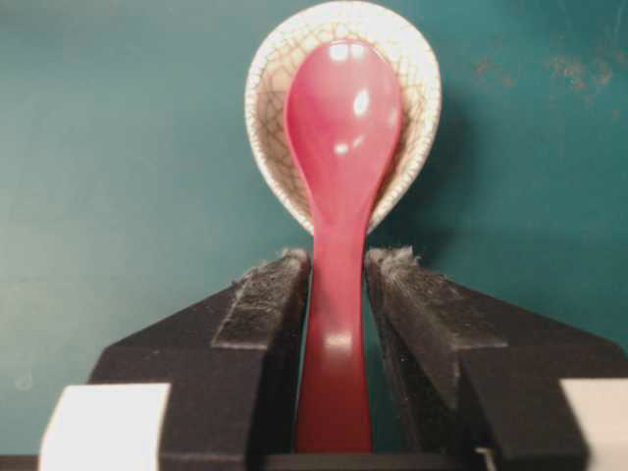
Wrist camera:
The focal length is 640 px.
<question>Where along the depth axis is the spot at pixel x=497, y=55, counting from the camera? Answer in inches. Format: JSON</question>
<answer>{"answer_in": 9.4}</answer>
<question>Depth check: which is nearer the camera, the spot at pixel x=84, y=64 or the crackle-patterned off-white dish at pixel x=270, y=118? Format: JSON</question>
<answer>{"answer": "crackle-patterned off-white dish at pixel x=270, y=118"}</answer>
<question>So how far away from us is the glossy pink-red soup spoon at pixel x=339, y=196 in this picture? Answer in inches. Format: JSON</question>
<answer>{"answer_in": 7.4}</answer>
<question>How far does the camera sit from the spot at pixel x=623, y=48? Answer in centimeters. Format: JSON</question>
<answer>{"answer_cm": 23.7}</answer>
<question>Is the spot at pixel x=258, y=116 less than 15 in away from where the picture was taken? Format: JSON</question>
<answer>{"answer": true}</answer>
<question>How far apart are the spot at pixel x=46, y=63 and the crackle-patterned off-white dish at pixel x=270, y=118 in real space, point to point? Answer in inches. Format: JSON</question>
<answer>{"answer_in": 4.2}</answer>
